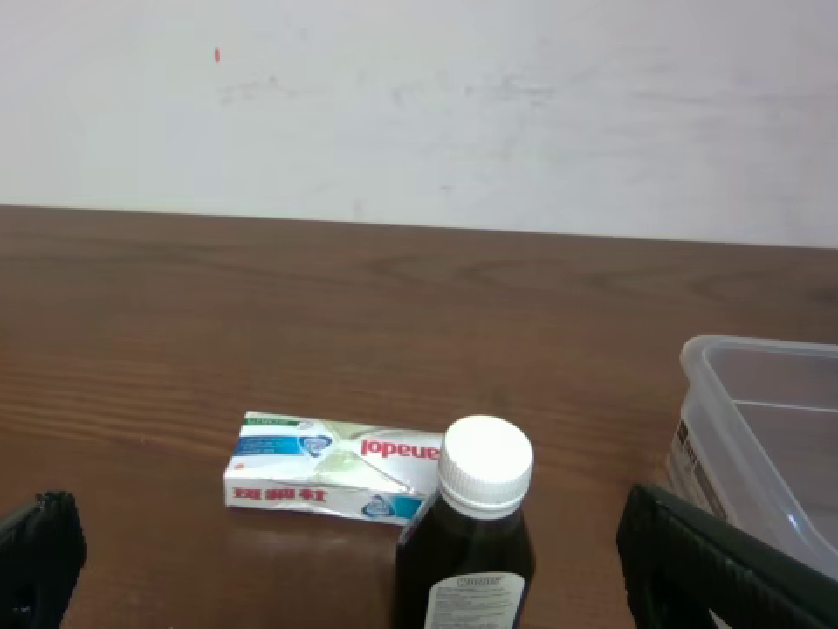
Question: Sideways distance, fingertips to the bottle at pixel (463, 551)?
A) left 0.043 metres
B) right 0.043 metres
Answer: B

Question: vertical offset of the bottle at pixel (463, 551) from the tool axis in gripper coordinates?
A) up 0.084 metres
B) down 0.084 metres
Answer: B

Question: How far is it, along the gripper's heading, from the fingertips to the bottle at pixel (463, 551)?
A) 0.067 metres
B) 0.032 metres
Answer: A

